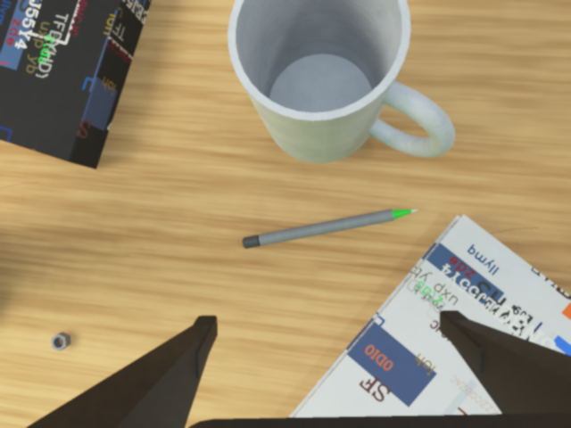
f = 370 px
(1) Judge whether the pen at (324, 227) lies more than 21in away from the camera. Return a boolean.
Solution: False
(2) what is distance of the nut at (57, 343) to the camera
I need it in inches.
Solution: About 9.4in
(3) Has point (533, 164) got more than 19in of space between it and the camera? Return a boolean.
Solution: False
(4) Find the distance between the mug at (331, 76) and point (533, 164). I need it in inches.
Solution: About 5.1in
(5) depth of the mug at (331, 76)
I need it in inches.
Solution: About 8.9in
